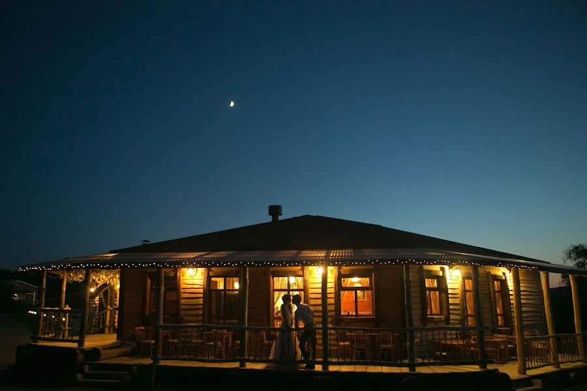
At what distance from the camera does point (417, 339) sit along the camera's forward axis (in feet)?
41.1

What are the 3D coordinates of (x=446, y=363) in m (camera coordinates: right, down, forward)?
(3.33, 3.66, 10.09)

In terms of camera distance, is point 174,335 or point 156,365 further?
point 174,335

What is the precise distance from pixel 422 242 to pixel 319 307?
4496 mm

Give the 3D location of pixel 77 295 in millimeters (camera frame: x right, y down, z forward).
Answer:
(-14004, 6504, 30125)

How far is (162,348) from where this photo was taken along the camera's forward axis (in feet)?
38.7

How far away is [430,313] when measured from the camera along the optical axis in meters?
13.1

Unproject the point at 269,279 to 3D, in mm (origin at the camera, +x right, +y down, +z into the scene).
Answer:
(-699, 2479, 13609)

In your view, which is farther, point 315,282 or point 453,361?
point 315,282

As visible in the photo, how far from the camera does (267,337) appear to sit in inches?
504

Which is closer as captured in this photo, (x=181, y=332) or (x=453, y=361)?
(x=453, y=361)

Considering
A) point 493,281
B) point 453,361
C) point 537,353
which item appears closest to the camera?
point 453,361

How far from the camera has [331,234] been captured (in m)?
15.2

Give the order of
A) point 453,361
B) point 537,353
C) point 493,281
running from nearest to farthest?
point 453,361 → point 537,353 → point 493,281

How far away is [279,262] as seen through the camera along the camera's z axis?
36.4 ft

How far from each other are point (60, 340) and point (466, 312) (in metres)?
11.4

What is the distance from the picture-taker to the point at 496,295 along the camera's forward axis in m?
14.7

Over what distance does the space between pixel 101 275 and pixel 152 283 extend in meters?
2.50

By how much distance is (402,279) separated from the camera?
509 inches

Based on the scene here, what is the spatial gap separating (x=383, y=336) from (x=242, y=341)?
3.73 metres

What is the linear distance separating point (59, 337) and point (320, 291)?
752 cm

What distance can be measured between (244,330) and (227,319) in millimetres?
2794

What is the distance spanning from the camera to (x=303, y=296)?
13.3 metres
